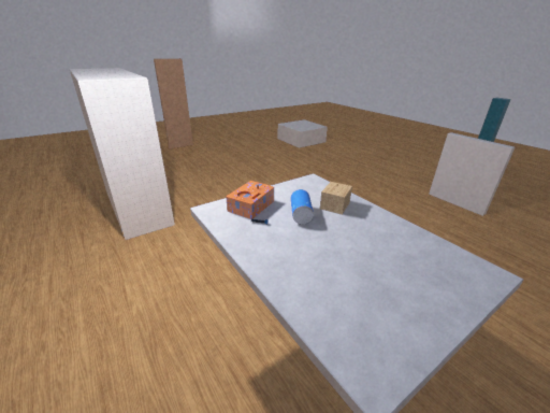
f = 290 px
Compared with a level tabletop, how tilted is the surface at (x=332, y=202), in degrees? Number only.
90
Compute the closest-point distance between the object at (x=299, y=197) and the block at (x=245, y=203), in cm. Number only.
6.6
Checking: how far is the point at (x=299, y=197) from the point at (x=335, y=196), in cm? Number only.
12.1
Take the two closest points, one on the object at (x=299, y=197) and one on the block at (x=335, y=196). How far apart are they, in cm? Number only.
3.4
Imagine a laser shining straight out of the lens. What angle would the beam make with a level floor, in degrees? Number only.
29
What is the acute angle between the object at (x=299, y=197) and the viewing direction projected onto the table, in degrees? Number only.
1
